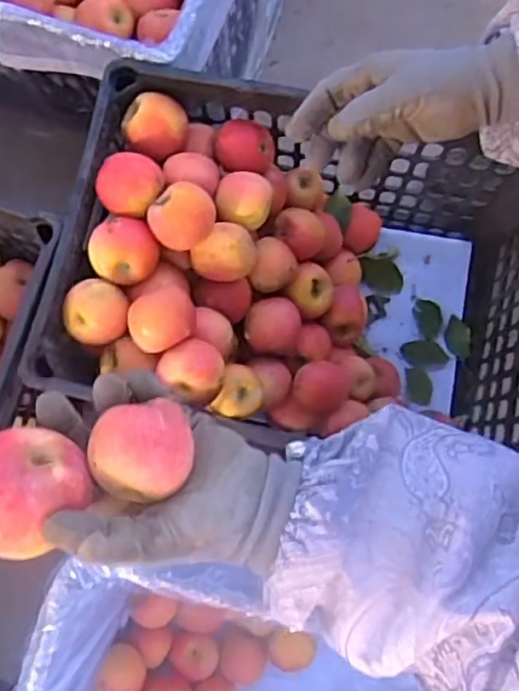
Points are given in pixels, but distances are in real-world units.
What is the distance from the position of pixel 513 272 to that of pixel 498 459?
40.7cm

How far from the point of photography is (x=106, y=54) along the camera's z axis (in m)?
0.694

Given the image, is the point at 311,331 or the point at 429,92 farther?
the point at 311,331

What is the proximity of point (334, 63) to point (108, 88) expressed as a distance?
450 mm

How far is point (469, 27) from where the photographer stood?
39.90 inches

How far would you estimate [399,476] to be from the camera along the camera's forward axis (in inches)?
15.13

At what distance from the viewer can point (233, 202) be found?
2.233 ft

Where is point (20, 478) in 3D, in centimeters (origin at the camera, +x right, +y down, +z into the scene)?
(-12.0, 6.7, 33.7)

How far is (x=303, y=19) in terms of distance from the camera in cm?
100.3

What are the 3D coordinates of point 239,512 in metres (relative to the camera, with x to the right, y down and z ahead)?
(-0.011, 0.090, 0.365)

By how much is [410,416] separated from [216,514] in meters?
0.144

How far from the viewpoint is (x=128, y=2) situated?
0.751 metres

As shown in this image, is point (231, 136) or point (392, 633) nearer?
point (392, 633)

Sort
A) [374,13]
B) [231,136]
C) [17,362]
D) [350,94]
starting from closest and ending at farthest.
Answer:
[350,94]
[17,362]
[231,136]
[374,13]

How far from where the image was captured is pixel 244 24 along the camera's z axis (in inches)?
36.16

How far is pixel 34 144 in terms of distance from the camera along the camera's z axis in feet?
3.197

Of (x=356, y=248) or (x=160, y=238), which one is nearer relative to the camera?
(x=160, y=238)

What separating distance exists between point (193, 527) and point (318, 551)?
0.216 ft

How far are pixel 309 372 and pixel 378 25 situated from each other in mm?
604

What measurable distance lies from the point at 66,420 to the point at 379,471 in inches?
7.24

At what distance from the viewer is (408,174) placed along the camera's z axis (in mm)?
768

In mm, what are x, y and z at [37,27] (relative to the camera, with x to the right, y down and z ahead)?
(-238, -340, 695)

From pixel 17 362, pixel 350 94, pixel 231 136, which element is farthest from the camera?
pixel 231 136
